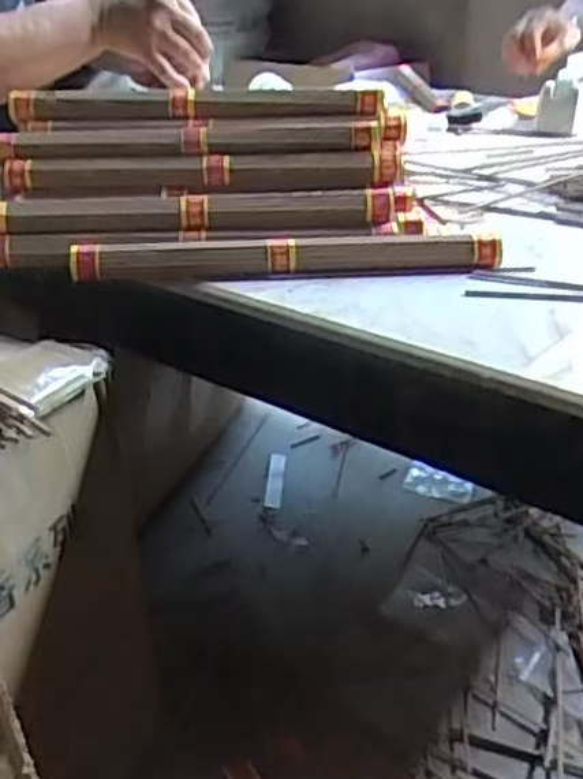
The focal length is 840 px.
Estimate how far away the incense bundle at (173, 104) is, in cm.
73.2
